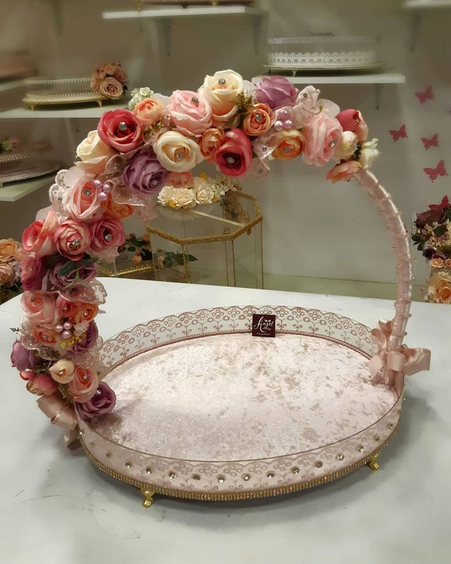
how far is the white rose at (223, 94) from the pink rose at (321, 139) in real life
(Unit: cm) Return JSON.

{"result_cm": 12.5}

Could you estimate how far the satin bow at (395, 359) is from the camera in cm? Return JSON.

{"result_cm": 111.7}

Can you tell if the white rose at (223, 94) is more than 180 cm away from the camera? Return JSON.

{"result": false}

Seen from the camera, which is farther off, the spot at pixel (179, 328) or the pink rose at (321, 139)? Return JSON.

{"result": "spot at pixel (179, 328)"}

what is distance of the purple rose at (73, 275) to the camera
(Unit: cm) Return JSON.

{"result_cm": 96.8}

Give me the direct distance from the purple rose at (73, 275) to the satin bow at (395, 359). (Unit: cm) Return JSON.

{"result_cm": 45.1}

